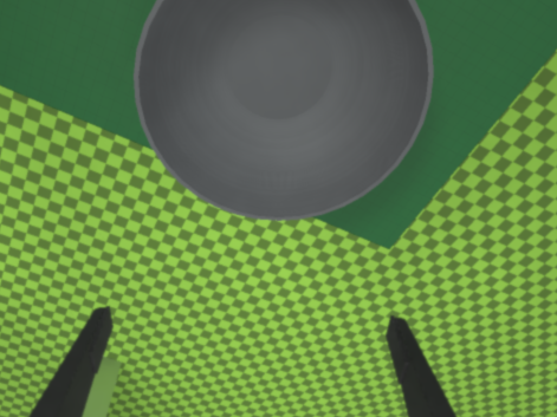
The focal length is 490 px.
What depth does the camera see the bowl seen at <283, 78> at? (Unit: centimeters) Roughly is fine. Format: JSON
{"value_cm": 36}
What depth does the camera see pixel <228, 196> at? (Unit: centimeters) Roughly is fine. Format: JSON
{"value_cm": 36}
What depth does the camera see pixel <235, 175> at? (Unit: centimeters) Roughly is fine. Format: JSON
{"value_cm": 38}
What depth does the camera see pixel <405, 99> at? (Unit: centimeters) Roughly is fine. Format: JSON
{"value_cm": 34}
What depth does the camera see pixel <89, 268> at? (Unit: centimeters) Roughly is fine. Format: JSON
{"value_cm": 131}
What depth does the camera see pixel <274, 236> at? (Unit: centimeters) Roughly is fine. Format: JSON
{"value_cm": 127}
